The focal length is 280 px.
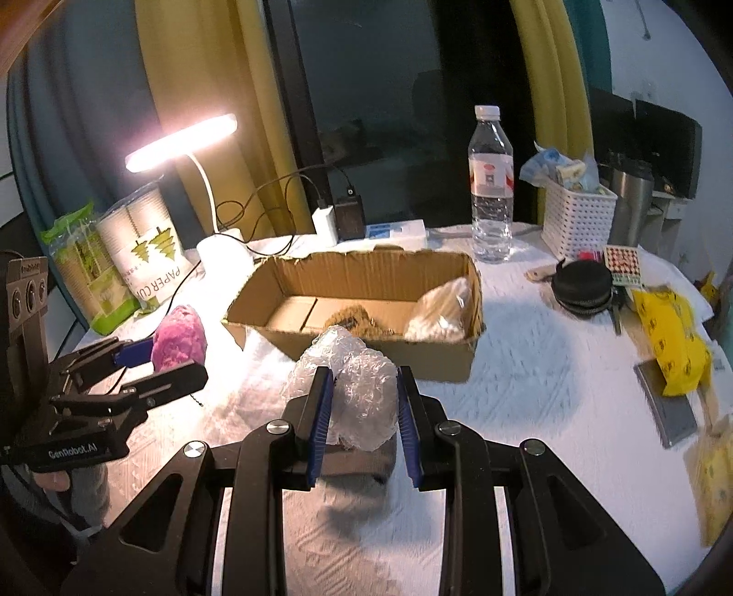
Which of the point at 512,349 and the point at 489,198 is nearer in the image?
the point at 512,349

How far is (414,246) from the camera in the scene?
434mm

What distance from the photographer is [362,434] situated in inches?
4.60

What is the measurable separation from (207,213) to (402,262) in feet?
1.703

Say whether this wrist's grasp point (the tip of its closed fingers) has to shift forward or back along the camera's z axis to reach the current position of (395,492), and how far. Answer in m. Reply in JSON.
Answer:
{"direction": "forward", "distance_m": 0.049}

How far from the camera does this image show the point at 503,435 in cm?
19.4

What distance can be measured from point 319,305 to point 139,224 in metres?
0.365

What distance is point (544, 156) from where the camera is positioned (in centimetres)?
33.5

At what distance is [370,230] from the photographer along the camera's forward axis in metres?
0.471

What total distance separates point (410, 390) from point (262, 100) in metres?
0.618

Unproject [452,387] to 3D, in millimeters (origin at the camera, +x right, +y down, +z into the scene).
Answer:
(84, 82, 244)

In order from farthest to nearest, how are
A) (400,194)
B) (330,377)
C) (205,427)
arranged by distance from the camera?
(400,194) → (205,427) → (330,377)

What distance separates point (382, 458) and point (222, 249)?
438mm

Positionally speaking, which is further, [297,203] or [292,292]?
[297,203]

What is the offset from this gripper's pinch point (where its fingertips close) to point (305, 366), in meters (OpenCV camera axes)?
(-0.029, -0.003, 0.005)

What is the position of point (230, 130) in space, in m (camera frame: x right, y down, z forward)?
(-0.170, -0.219, 0.288)

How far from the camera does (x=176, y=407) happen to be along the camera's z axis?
265 mm

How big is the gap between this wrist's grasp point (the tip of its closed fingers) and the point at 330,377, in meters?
0.022

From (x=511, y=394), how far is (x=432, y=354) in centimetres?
9.0

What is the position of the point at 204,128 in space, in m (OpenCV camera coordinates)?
(-0.193, -0.209, 0.258)

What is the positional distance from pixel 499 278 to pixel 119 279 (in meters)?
0.666

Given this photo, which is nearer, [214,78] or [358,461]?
[358,461]

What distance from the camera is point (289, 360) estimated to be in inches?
9.57

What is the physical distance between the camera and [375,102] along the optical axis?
0.700 m

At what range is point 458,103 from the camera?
2.431 feet

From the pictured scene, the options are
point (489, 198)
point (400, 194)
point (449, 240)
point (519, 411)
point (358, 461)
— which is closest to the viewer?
point (358, 461)

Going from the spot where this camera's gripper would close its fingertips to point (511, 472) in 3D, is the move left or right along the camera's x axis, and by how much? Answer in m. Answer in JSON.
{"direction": "right", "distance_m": 0.041}
